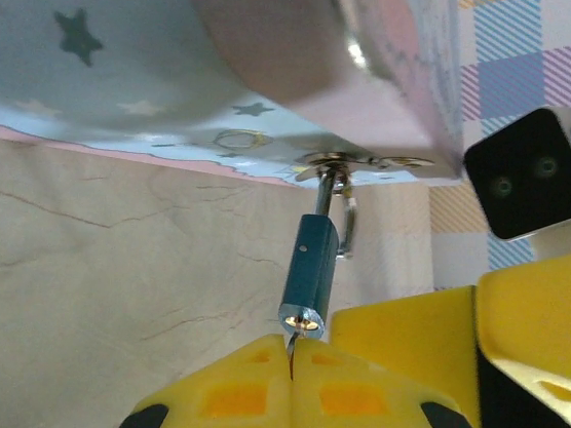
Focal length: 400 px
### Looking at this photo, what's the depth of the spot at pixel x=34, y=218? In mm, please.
84 millimeters.

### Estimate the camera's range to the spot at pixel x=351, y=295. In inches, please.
10.3 inches.

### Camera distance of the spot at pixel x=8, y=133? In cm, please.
7.9 centimeters.

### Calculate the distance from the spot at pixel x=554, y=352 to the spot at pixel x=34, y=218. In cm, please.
10.1 centimeters.

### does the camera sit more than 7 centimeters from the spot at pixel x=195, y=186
Yes.

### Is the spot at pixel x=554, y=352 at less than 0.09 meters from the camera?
Yes.

